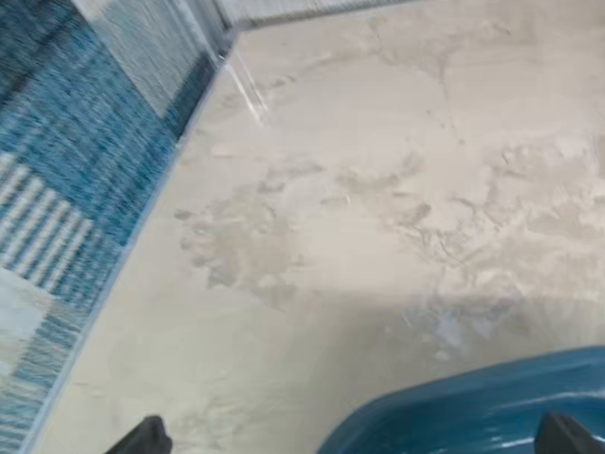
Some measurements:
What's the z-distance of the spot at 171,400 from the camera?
~10.0 in
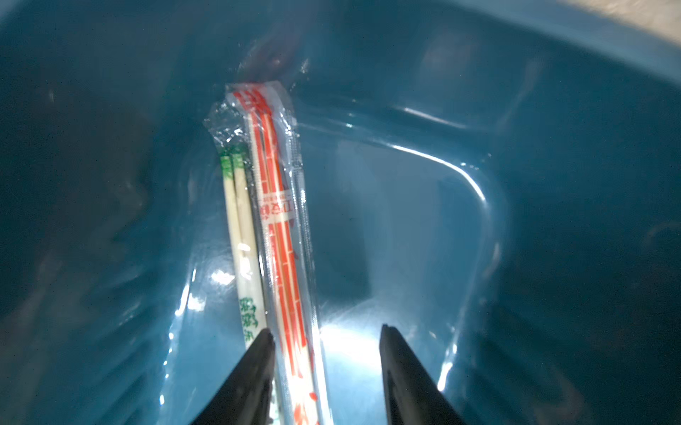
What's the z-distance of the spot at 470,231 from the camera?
~4.3 in
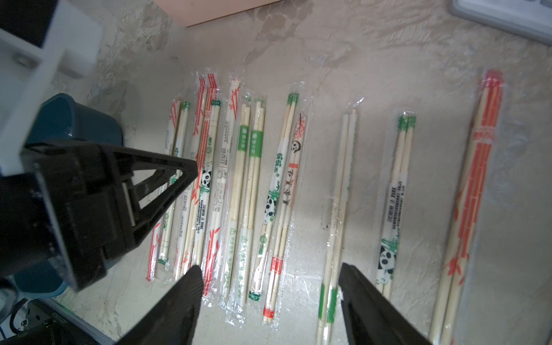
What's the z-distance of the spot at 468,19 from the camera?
~6.2 in
